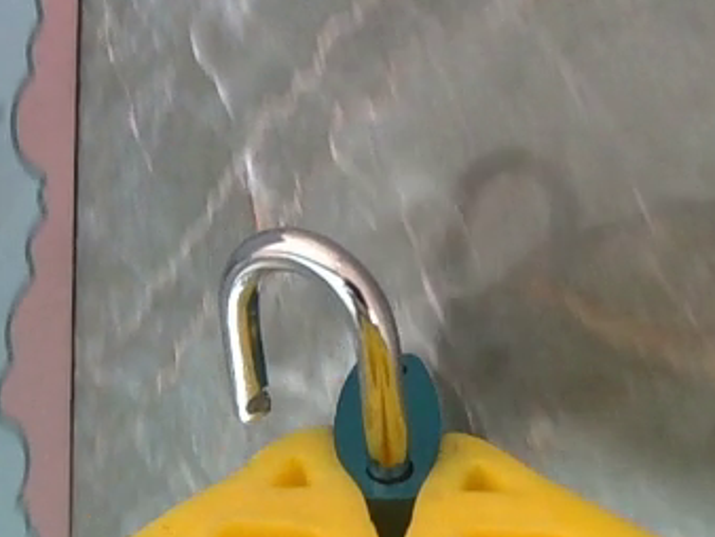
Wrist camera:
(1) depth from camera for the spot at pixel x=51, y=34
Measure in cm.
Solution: 12.8cm
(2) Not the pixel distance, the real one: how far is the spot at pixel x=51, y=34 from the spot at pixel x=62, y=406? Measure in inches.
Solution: 2.5in
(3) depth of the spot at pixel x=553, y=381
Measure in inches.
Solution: 4.1in
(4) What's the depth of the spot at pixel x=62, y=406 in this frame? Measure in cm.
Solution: 15.0cm
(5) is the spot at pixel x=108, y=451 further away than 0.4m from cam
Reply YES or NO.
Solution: NO
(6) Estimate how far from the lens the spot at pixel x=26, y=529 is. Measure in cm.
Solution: 14.8cm
